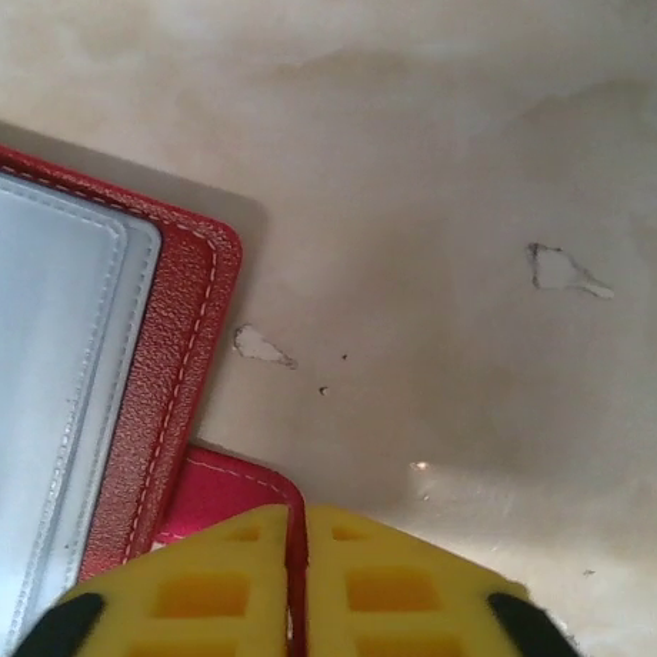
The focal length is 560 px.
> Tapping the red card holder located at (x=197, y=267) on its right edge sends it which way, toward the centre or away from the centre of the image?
away from the centre
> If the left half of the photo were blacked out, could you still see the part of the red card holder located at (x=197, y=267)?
no
